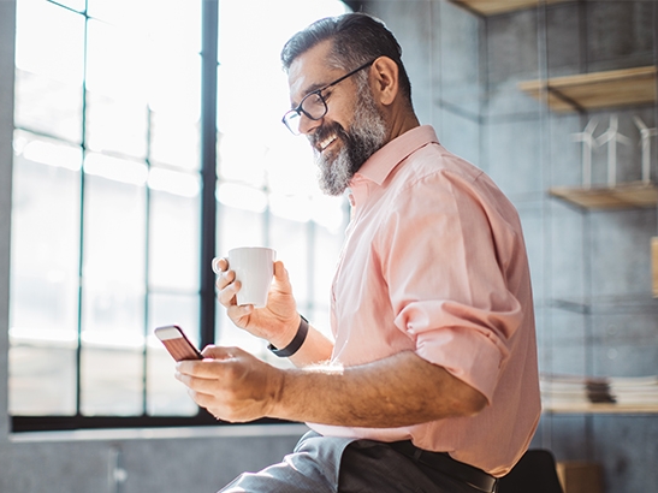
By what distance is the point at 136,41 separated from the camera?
3.81 m

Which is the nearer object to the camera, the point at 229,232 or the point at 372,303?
the point at 372,303

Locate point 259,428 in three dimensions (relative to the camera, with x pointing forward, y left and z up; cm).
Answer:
(416, 30, -80)

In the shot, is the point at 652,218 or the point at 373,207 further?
the point at 652,218

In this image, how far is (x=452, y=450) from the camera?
1.47m

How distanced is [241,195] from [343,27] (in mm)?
2622

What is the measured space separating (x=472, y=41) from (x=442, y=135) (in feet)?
1.67

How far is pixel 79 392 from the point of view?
3.36 meters

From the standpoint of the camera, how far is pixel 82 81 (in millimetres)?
3475

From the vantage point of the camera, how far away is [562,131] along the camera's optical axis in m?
4.71

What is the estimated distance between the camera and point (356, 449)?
1.50 metres

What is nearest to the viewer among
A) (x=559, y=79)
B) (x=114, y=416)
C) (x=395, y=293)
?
(x=395, y=293)

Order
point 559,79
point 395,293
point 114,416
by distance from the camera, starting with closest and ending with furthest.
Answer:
point 395,293
point 114,416
point 559,79

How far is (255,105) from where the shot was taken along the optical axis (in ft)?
14.5

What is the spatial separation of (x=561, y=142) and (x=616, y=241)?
1.84 ft

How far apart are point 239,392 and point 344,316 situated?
33 cm

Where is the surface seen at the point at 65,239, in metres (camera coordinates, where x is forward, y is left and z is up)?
(6.03, 1.68, 0.04)

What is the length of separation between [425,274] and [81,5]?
253cm

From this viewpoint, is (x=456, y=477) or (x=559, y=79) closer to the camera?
(x=456, y=477)

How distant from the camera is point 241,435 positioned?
3.89 meters

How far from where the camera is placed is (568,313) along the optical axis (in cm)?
465

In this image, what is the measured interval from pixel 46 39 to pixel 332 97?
195 cm

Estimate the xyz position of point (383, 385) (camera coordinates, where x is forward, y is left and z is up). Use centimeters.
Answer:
(135, -8, -20)
